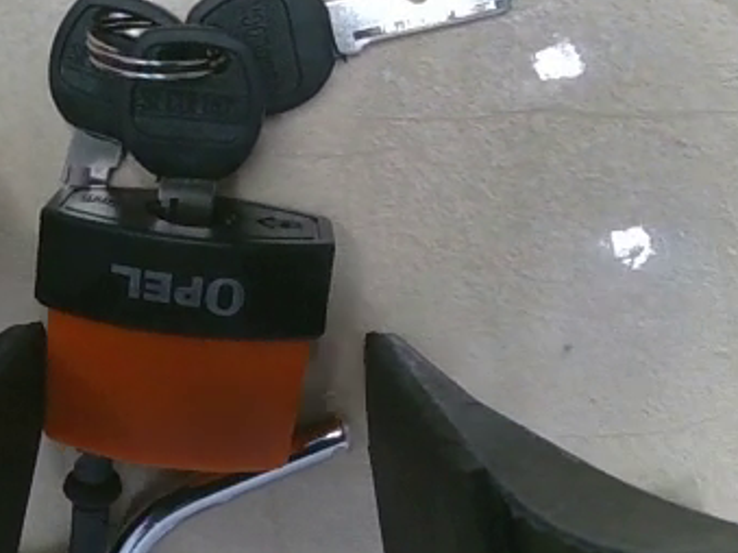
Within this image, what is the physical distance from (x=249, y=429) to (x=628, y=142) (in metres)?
0.079

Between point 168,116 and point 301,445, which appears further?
point 301,445

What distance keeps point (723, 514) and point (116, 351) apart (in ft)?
0.381

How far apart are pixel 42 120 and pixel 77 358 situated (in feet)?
0.139

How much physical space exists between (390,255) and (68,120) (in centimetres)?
6.0

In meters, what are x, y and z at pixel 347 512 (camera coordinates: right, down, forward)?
(-0.005, 0.044, 0.163)

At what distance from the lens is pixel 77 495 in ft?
0.491

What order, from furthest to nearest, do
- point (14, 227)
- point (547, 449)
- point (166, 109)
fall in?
point (14, 227), point (166, 109), point (547, 449)

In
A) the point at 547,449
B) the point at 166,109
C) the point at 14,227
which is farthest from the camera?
the point at 14,227

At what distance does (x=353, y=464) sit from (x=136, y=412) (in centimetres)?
4.7

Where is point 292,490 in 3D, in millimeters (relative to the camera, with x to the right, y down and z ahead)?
(-15, 40, 161)

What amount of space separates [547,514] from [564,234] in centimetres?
8.2

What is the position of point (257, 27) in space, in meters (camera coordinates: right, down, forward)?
(-0.018, -0.040, 0.133)

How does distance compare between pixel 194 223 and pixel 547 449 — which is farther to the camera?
pixel 194 223

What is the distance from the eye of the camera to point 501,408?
0.525ft

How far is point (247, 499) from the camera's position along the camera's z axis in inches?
6.32

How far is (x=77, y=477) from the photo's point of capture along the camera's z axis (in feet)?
0.493

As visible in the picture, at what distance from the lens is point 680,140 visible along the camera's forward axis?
0.149m

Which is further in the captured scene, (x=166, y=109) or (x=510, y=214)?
(x=510, y=214)

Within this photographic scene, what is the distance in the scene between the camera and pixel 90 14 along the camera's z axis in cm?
13.1

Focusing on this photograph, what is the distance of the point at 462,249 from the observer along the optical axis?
15.1 cm

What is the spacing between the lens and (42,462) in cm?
15.5

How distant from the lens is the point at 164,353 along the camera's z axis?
0.417ft
